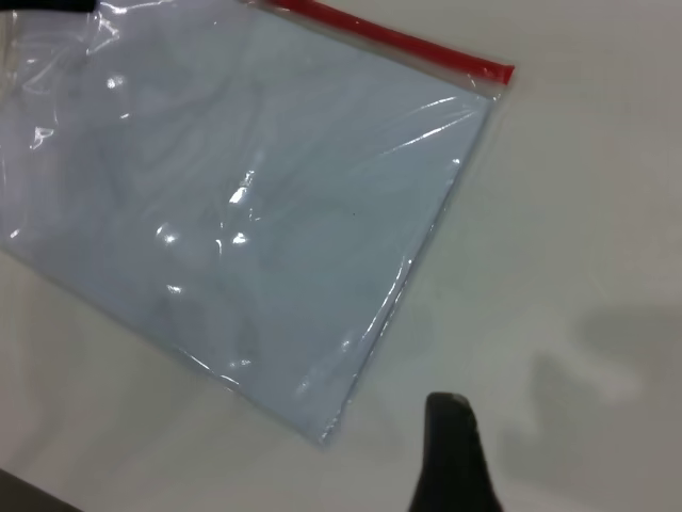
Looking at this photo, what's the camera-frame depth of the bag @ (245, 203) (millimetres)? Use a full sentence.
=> The camera is separated from the bag @ (245, 203) by 405 millimetres.
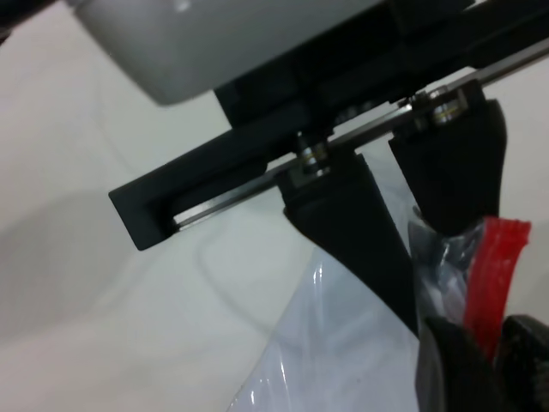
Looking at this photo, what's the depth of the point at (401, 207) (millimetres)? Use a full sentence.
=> The camera is separated from the point at (401, 207) by 343 millimetres.
